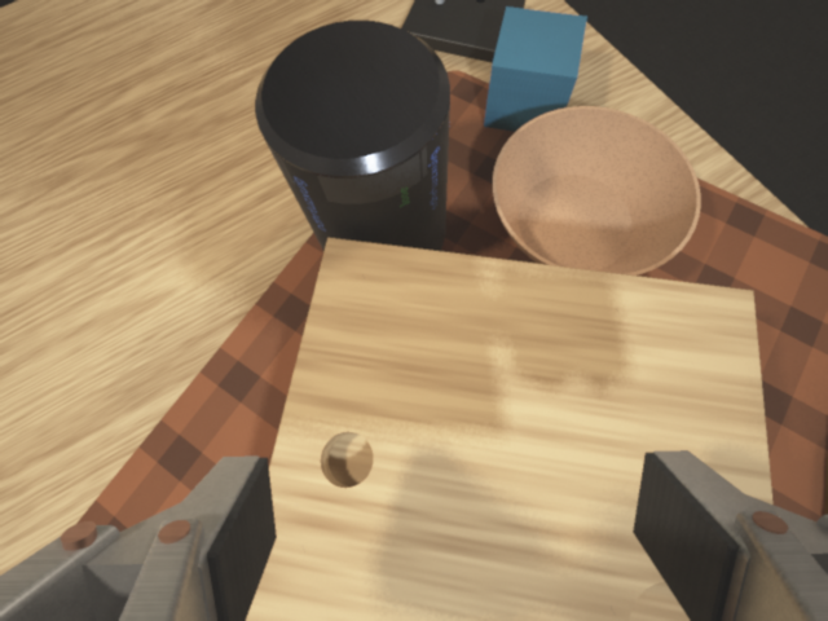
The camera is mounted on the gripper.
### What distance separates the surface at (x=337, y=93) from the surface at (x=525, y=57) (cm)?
13.8

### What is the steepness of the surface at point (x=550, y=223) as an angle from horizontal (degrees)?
0

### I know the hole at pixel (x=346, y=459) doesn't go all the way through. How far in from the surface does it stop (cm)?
1.2

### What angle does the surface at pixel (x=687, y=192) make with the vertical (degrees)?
18

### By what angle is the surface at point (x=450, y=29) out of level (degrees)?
0

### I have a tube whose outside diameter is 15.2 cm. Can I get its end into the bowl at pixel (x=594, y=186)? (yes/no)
no

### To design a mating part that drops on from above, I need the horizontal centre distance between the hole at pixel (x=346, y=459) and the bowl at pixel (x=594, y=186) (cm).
17.3

